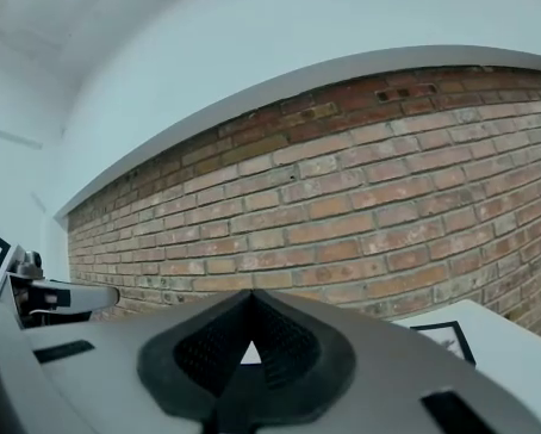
Of the point at (256, 105) and the point at (179, 231), which one is farther from the camera?
The point at (179, 231)
Of the point at (168, 55) and the point at (352, 302), which one is farther from the camera?
The point at (168, 55)
Guess how far the point at (225, 68) is from the lens. No need to be exact.
Around 44 cm
